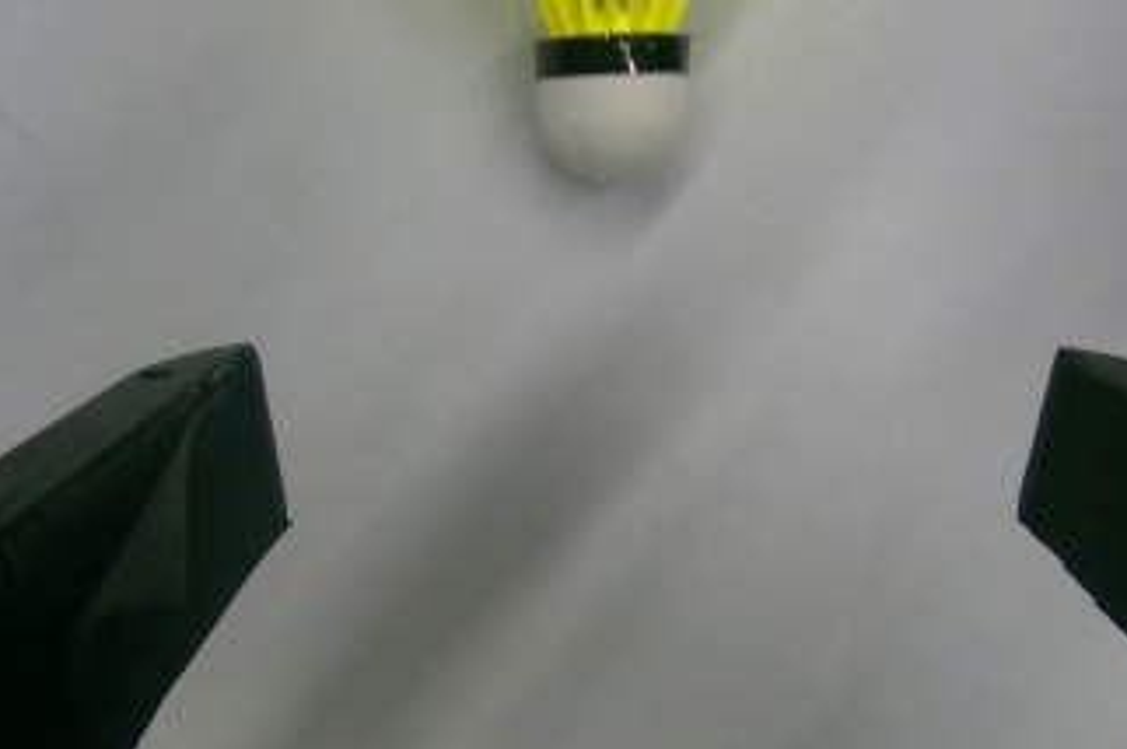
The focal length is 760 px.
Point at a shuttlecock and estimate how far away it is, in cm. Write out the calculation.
Pixel: (610, 50)
Edges: (537, 92), (687, 92)
Span in pixels = 687 - 537 = 150 px
Real span ~ 2.5 cm
Distance from the camera = focal length * real span / span in pixels = 760 * 2.5 / 150 = 12.7 cm
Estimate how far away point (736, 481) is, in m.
0.161
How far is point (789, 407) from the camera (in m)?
0.162
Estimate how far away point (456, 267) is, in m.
0.144
